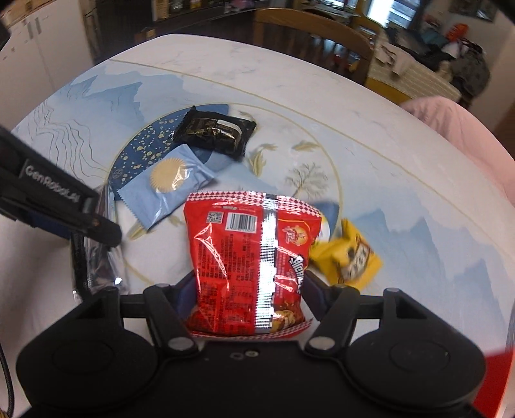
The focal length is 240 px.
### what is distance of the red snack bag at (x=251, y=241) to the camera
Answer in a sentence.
The estimated depth of the red snack bag at (x=251, y=241) from the camera is 13.8 centimetres.

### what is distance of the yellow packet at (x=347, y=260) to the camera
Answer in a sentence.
The estimated depth of the yellow packet at (x=347, y=260) from the camera is 17.6 centimetres.

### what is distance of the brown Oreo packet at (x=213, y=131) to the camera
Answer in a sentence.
The estimated depth of the brown Oreo packet at (x=213, y=131) from the camera is 23.1 centimetres.

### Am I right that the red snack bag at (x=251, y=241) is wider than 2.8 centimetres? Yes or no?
Yes.

